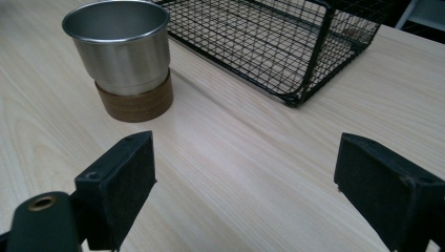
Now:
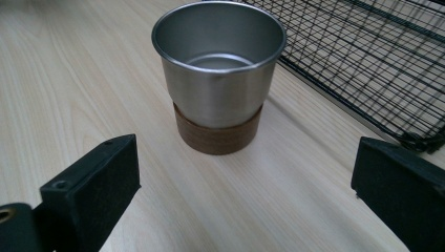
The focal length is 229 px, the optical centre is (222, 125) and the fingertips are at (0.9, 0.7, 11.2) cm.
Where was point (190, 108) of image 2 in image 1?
[106, 81]
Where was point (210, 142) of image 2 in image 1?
[127, 109]
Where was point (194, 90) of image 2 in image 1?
[105, 62]
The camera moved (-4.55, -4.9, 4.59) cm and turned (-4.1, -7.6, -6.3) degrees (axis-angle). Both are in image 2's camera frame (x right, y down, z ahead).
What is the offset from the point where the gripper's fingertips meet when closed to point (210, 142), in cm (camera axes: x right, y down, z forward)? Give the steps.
Same point in image 1: (127, 109)
Lens distortion: small
Corrected for the turn = (127, 109) rotated by (4.1, 7.6, 6.3) degrees = (163, 85)
Shift in y = 85 - 142 = -57 px
Pixels from centre = 85 - 125 = -40 px
Depth = (focal length * move down - pixels from centre * move ahead) / shift = (229 * (-4.9) - (-40) * 4.59) / (-57) = (-1122.1 - (-183.6)) / (-57) = -938.5 / (-57) = 16.5 cm
Right of the camera = (x - centre x) * depth / focal length = (210 - 222) * 16.5 / 229 = -0.9 cm
Down from the camera = (y - centre y) * depth / focal length = (142 - 125) * 16.5 / 229 = 1.2 cm
From the fingertips = (right, down, depth) - fingertips = (-0.9, 1.2, 16.5) - (0.9, 0.7, 11.2) = (-1.8, 0.5, 5.3) cm
Would the fingertips close on that exact spot? no
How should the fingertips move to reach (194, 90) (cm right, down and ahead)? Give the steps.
Same point in image 1: (105, 62)
Lens distortion: small
Corrected for the turn = (105, 62) rotated by (4.1, 7.6, 6.3) degrees = (147, 37)
Shift in y = 37 - 90 = -53 px
Pixels from centre = 37 - 125 = -88 px
Depth = (focal length * move down - pixels from centre * move ahead) / shift = (229 * (-4.9) - (-88) * 4.59) / (-53) = (-1122.1 - (-403.92)) / (-53) = -718.18 / (-53) = 13.6 cm
Right of the camera = (x - centre x) * depth / focal length = (194 - 222) * 13.6 / 229 = -1.7 cm
Down from the camera = (y - centre y) * depth / focal length = (90 - 125) * 13.6 / 229 = -2.1 cm
From the fingertips = (right, down, depth) - fingertips = (-1.7, -2.1, 13.6) - (0.9, 0.7, 11.2) = (-2.6, -2.8, 2.4) cm
Would the fingertips close on that exact spot? no
